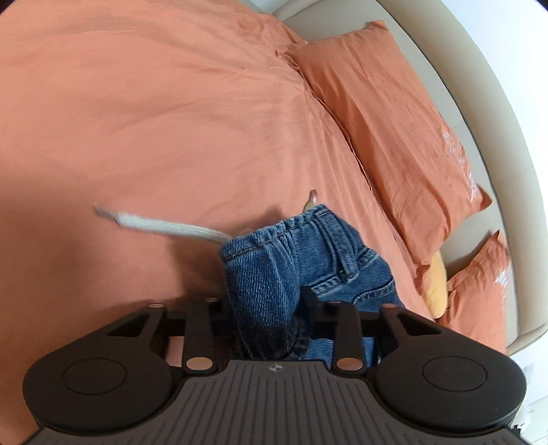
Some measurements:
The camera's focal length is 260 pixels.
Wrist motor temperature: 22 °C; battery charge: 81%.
Is the orange duvet at (154, 113) at less than 70 mm from the camera? Reply YES or NO.
NO
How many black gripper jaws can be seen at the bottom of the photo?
Two black gripper jaws can be seen.
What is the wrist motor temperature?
22 °C
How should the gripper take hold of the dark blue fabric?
Pinch a thick fold firmly and lift slowly so that the bedding underneath is not caught.
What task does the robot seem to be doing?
It seems to be picking up a piece of denim clothing from a bed.
200 mm — is the waistband at (274, 270) closer than that to the camera? Reply YES or NO.
YES
